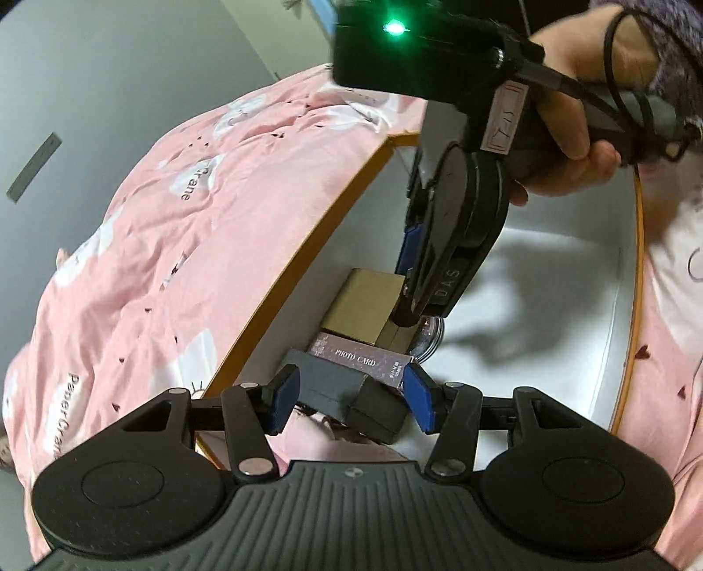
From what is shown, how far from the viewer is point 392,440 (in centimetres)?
23.5

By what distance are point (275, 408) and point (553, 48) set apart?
0.651ft

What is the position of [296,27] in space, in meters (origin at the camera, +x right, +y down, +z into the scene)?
(-0.353, -1.667, 1.525)

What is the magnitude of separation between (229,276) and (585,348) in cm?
36.8

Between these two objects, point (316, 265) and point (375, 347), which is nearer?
point (375, 347)

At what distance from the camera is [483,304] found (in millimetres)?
278

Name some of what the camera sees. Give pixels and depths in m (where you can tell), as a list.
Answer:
- grey wall (88, 88)
- grey box (347, 393): 0.203 m
- photo card box (360, 360): 0.234 m
- gold box (365, 303): 0.265 m
- pink patterned bedsheet (154, 264): 0.547 m

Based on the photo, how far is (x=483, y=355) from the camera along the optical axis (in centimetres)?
25.2

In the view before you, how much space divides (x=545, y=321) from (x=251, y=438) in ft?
0.818

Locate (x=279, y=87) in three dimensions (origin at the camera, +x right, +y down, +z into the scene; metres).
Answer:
(-0.210, -0.589, 0.782)

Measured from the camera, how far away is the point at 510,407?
0.290 ft

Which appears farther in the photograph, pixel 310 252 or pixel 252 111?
pixel 252 111

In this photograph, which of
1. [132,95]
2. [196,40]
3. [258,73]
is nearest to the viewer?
[132,95]

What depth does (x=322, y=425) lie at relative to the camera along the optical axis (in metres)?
0.182

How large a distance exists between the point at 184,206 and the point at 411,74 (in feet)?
2.039

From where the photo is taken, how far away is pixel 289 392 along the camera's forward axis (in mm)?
122

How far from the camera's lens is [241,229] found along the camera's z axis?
38.7cm

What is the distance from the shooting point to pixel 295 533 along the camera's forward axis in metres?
0.043
